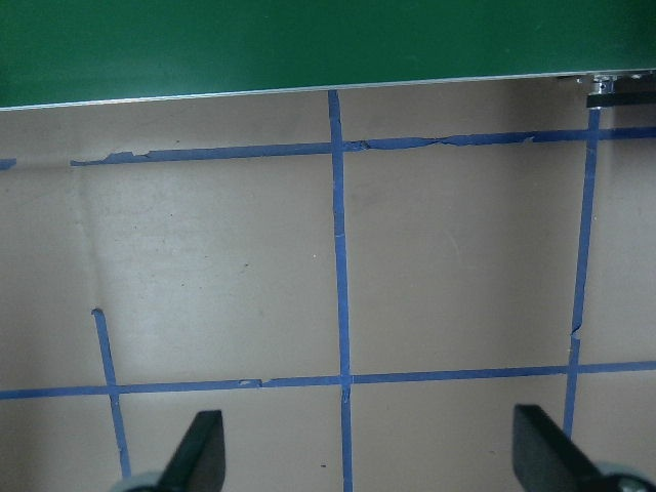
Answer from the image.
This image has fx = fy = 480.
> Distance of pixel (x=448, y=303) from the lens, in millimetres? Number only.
480
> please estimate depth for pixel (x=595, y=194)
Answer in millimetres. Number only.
454
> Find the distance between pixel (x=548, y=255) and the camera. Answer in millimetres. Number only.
468
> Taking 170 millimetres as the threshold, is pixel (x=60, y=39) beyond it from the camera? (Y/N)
Y
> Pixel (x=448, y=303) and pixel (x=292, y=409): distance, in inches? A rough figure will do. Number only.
8
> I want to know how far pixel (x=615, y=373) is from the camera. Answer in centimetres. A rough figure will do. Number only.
50
